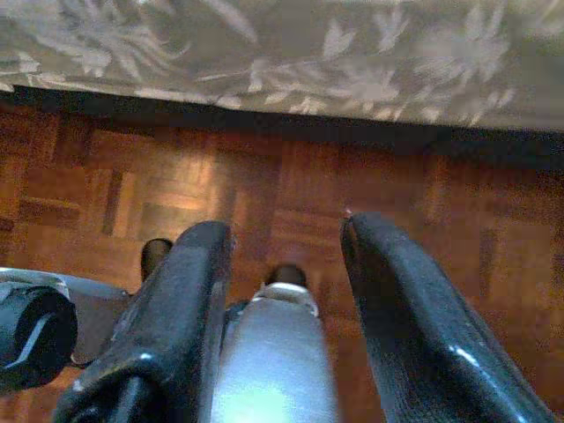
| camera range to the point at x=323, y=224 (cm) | 68 |
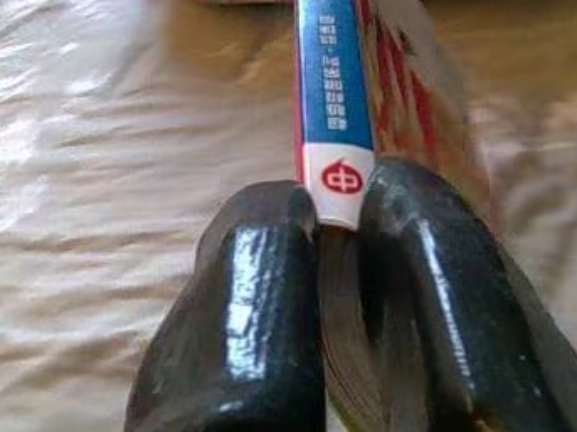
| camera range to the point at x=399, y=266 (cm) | 7 |
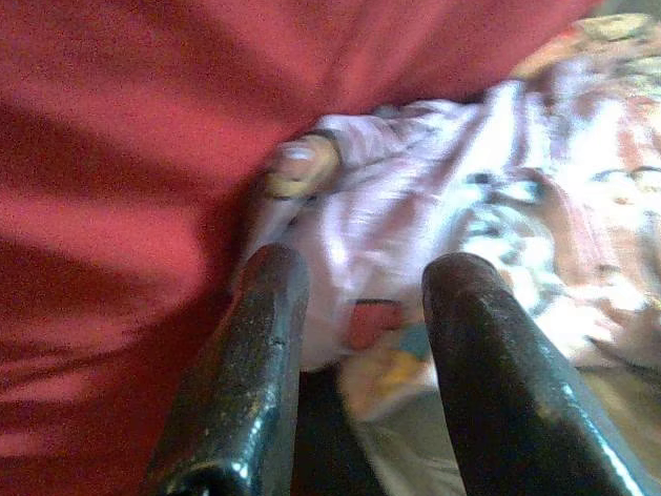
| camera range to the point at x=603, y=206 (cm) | 42 |
